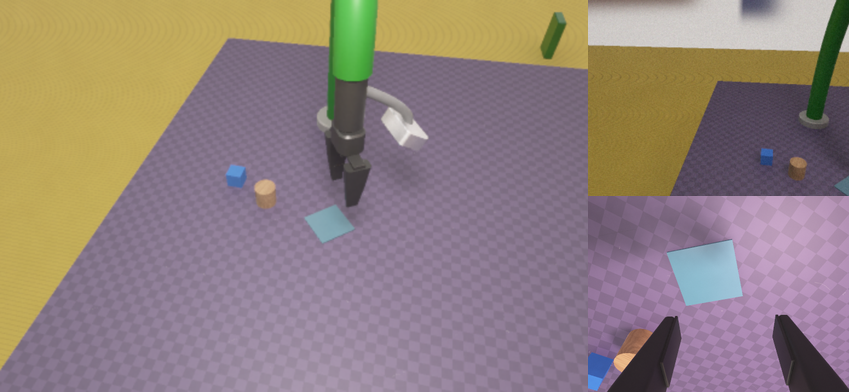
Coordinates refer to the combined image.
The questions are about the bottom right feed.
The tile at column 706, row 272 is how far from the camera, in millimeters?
Close to 198 millimeters.
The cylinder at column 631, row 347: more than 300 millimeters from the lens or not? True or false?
False.
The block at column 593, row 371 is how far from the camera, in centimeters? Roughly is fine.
Close to 25 centimeters.
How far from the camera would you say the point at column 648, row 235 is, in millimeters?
181 millimeters.
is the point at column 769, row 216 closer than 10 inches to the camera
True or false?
True.
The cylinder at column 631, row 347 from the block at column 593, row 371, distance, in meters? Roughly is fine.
Close to 0.08 meters.
